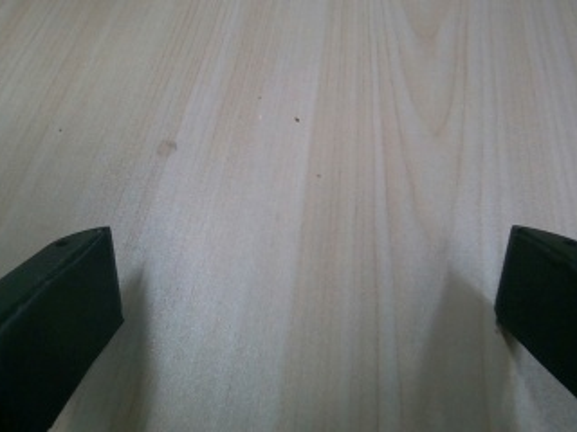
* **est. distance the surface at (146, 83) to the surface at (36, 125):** 37 mm.
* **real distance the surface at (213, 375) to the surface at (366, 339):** 37 mm.
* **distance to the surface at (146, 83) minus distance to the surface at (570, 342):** 58 mm.
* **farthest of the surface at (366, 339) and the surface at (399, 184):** The surface at (399, 184).
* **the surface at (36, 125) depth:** 119 mm.
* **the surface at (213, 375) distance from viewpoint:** 90 mm.
